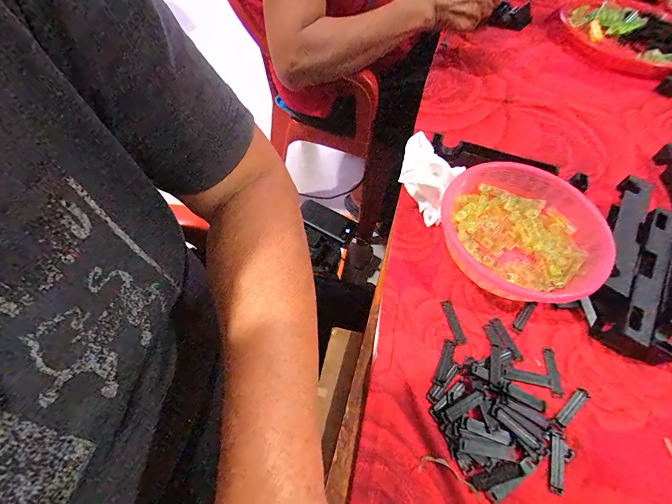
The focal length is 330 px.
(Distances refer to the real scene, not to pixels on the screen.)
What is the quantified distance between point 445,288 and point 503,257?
80mm

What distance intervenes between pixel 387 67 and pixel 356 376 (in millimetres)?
490

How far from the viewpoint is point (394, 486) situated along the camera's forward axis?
0.861 feet

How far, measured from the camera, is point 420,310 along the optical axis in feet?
1.11

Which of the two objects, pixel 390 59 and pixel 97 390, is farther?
pixel 390 59

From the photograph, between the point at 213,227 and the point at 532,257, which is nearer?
the point at 213,227

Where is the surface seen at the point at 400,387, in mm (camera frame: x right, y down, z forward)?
(58, 122, 300)

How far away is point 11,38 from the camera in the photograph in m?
0.14

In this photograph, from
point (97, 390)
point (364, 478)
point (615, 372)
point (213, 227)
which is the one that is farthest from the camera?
point (615, 372)

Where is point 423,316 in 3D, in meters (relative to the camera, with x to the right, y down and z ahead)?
(0.089, 0.065, 0.337)

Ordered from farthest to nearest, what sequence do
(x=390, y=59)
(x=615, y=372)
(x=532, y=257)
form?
(x=390, y=59) → (x=532, y=257) → (x=615, y=372)

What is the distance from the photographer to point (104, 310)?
0.605 feet

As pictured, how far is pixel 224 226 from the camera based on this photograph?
0.22 metres

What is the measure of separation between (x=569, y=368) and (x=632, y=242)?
0.17 m

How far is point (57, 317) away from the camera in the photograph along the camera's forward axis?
0.16 meters

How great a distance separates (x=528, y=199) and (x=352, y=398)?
306mm

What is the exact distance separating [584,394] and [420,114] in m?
0.41

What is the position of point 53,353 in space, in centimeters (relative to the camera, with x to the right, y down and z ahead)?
(-13.4, 4.8, 15.8)

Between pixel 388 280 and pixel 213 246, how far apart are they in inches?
7.43

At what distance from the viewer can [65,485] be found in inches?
6.76

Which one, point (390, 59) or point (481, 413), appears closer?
point (481, 413)

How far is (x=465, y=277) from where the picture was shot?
0.36m

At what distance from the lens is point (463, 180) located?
38.8cm
